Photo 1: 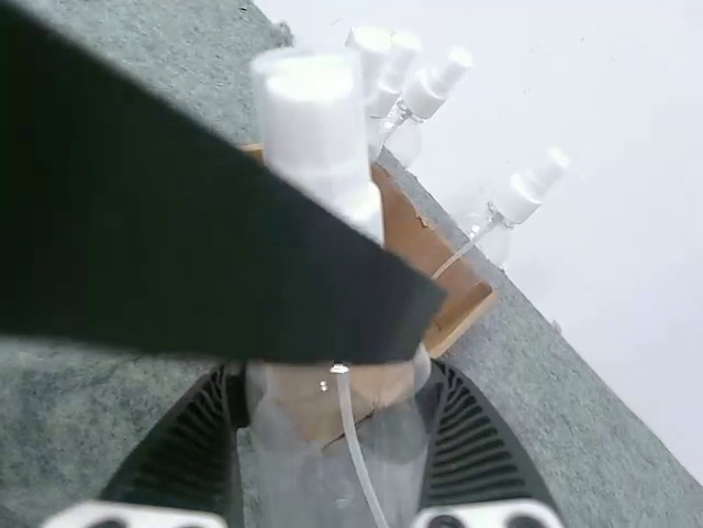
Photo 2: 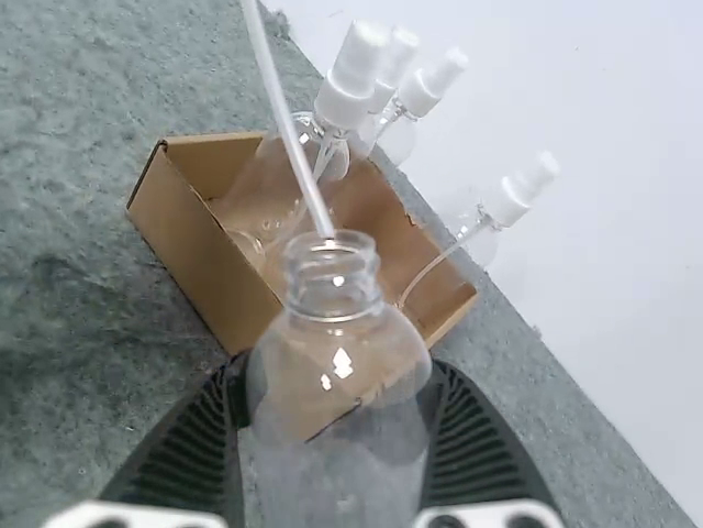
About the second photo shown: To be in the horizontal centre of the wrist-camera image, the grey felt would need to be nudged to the right.
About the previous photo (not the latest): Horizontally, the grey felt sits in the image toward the left.
